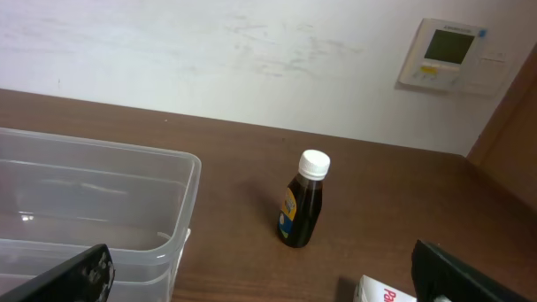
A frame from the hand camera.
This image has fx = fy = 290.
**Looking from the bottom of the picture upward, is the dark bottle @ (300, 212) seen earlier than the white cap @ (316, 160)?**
yes

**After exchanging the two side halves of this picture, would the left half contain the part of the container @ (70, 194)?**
no

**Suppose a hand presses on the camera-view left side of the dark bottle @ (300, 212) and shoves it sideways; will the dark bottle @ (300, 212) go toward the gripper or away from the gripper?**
away from the gripper

